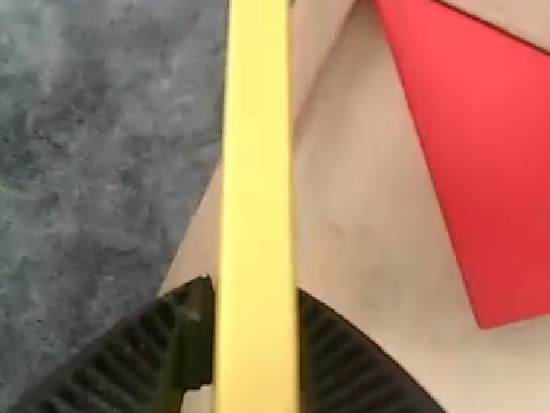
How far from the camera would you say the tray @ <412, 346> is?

0.138 meters

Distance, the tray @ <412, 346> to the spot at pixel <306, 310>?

0.033 meters

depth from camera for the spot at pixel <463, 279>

0.131 meters

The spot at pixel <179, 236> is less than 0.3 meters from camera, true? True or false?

True

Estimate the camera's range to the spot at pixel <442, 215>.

0.134 meters

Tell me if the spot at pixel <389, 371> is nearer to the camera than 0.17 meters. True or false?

True

